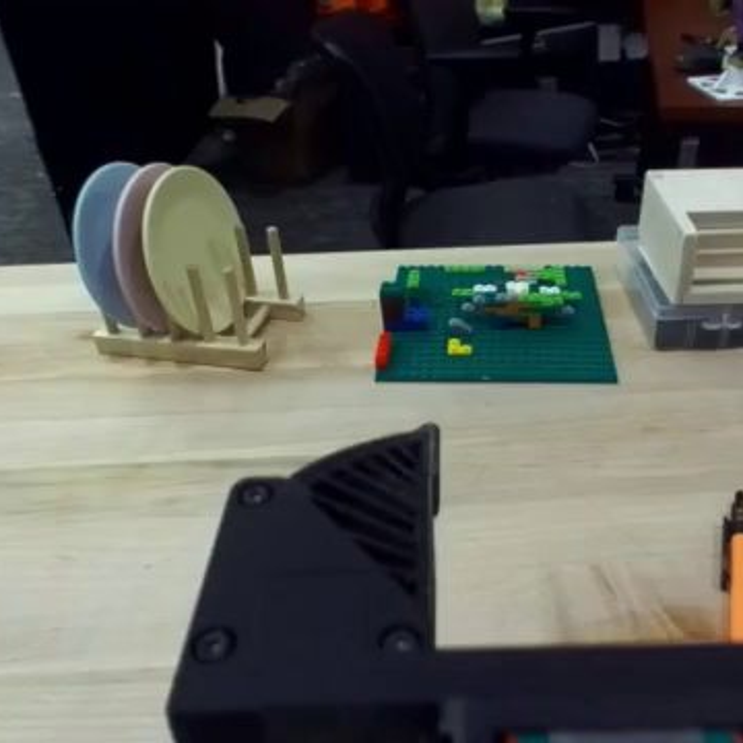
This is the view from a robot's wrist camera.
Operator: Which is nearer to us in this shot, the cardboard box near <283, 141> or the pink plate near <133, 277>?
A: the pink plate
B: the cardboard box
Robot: A: the pink plate
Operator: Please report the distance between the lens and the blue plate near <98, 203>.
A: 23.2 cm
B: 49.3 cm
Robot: B: 49.3 cm
